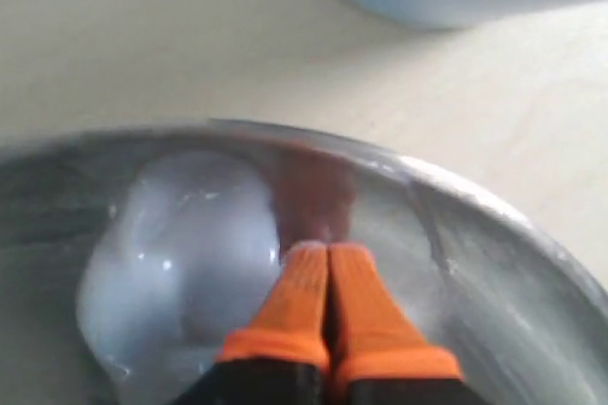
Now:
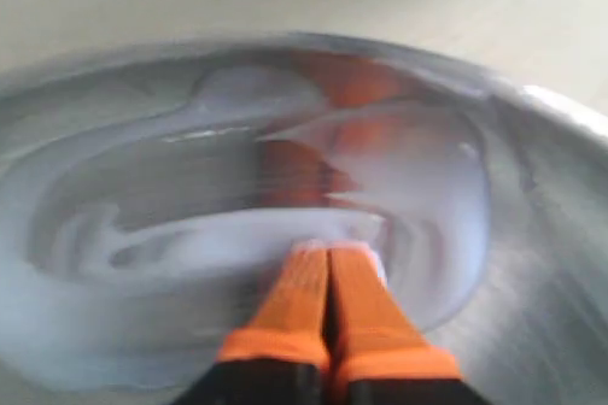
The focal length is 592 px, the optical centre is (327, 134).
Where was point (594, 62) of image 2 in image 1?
[485, 148]
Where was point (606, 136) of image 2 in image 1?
[501, 213]
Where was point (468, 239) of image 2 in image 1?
hidden
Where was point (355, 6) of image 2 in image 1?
[287, 97]
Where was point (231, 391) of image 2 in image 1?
on the gripper
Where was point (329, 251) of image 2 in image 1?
moved
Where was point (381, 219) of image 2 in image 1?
hidden
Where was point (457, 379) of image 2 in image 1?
on the gripper
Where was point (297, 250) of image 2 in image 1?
moved
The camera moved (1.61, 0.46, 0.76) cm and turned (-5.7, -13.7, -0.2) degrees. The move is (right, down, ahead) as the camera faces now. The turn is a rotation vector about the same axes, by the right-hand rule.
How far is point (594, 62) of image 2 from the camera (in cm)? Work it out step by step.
Match in image 1: (485, 148)
Lens distortion: small
Without the rotation = (485, 148) rotated by (5.7, 13.7, 0.2) degrees = (651, 88)
Shift in x = 651 - 594 = 57 px
Pixels from centre = 651 - 327 = 324 px
Depth = (focal length * move right - pixels from centre * move ahead) / shift = (592 * 1.61 - 324 * 0.76) / 57 = (953.12 - 246.24) / 57 = 706.88 / 57 = 12.4 cm
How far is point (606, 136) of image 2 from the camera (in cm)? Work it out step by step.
Match in image 1: (501, 213)
Lens distortion: small
Without the rotation = (501, 213) rotated by (5.7, 13.7, 0.2) degrees = (667, 160)
Shift in x = 667 - 606 = 61 px
Pixels from centre = 667 - 327 = 340 px
Depth = (focal length * move right - pixels from centre * move ahead) / shift = (592 * 1.61 - 340 * 0.76) / 61 = (953.12 - 258.4) / 61 = 694.72 / 61 = 11.4 cm
